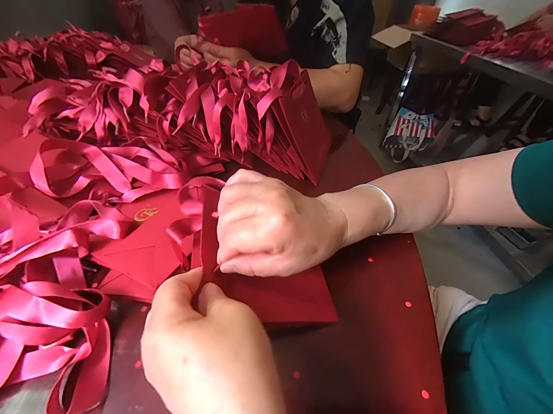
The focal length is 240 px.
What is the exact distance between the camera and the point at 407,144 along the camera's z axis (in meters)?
1.80

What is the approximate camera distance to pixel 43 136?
34.7 cm

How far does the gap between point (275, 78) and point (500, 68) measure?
5.150 ft

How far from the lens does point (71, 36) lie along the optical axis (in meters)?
0.64

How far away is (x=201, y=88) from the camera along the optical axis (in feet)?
1.19

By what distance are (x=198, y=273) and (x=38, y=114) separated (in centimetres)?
39.6

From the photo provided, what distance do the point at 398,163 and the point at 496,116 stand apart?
0.96 meters

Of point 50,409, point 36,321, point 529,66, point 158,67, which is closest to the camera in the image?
point 50,409

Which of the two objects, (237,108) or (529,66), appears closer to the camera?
(237,108)

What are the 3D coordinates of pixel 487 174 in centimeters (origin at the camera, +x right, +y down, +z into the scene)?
(23.2, -3.6, 26.3)

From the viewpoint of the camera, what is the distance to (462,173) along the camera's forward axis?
0.28 m

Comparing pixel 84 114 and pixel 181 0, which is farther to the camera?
pixel 181 0

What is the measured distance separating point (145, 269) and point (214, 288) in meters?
0.10

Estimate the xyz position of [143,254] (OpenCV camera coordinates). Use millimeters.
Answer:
(-136, 49, 246)

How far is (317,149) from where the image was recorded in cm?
41.3

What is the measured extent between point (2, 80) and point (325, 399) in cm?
94.7

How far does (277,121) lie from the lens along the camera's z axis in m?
0.33

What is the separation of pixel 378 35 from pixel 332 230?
245.7 cm

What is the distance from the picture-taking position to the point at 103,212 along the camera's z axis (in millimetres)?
290

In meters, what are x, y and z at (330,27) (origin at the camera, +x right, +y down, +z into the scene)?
(0.123, -0.414, 0.550)

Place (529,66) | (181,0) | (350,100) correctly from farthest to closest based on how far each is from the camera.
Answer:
1. (529,66)
2. (181,0)
3. (350,100)

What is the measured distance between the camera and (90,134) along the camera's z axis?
1.289 feet
